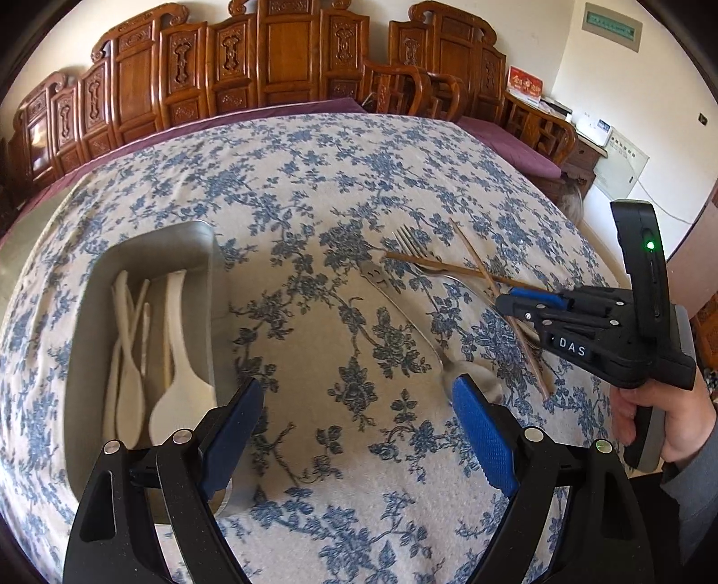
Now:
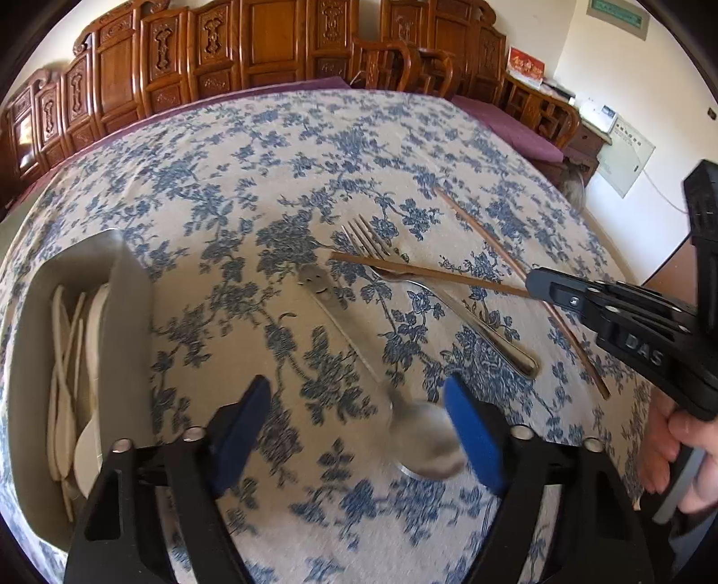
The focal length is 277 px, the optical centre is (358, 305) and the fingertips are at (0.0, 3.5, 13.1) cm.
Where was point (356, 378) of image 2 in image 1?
[414, 344]
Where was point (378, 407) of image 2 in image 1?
[432, 364]
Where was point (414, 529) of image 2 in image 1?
[466, 461]
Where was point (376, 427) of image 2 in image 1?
[432, 380]
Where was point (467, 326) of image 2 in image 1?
[489, 309]
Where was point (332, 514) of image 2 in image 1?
[403, 451]
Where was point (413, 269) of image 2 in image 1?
[446, 266]
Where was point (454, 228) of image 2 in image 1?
[472, 237]
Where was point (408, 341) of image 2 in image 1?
[448, 318]
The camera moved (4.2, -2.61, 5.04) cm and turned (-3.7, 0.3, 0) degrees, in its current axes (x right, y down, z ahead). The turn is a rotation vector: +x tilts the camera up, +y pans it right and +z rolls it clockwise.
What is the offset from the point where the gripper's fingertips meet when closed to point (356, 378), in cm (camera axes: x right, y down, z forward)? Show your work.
Same point in image 1: (414, 344)
Lens distortion: small
Without the rotation = (414, 344) rotated by (3.7, -0.3, 0) degrees = (412, 326)
Disparity in x = 412 - 356 = 56 px
Pixels from centre = 412 - 358 = 54 px
Depth = (focal length · move right - pixels from centre · move ahead) / disparity = (277 · 4.2 - 54 · 5.04) / 56 = (1163.4 - 272.16) / 56 = 891.24 / 56 = 15.9 cm
Right of the camera = (x - centre x) · depth / focal length = (356 - 358) · 15.9 / 277 = -0.1 cm
Down from the camera = (y - centre y) · depth / focal length = (378 - 305) · 15.9 / 277 = 4.2 cm
From the fingertips = (right, down, depth) - fingertips = (-0.1, 4.2, 15.9) - (0.0, 3.5, 13.1) = (-0.1, 0.7, 2.8) cm
If I closed now, would that point be between the fingertips? no
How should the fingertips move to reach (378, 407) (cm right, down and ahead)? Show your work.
Same point in image 1: (432, 364)
Lens distortion: small
Without the rotation = (432, 364) rotated by (3.7, -0.3, 0) degrees = (430, 345)
Disparity in y = 345 - 407 = -62 px
Pixels from centre = 345 - 305 = 40 px
Depth = (focal length · move down - pixels from centre · move ahead) / disparity = (277 · (-2.61) - 40 · 5.04) / (-62) = (-722.97 - 201.6) / (-62) = -924.57 / (-62) = 14.9 cm
Right of the camera ≈ 1.2 cm
Down from the camera ≈ 5.7 cm
From the fingertips = (right, down, depth) - fingertips = (1.2, 5.7, 14.9) - (0.0, 3.5, 13.1) = (1.2, 2.2, 1.8) cm
If I closed now, would that point be between the fingertips? no
